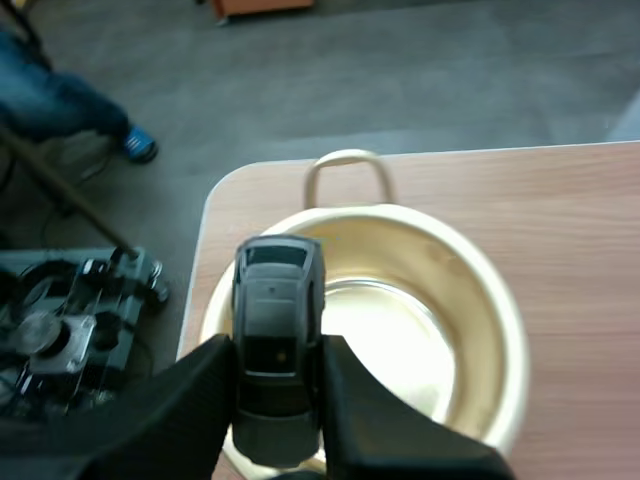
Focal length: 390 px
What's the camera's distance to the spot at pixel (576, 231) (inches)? 11.7 in from the camera.
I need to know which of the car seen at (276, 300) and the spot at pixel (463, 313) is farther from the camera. the spot at pixel (463, 313)
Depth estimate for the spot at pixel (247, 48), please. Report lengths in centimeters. Somewhere near 179.3 cm.
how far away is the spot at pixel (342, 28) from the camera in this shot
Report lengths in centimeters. That's 180.8 cm.
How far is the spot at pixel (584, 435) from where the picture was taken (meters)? 0.228 m from the camera.
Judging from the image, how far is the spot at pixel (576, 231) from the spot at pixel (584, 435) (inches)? Approximately 5.8 in.
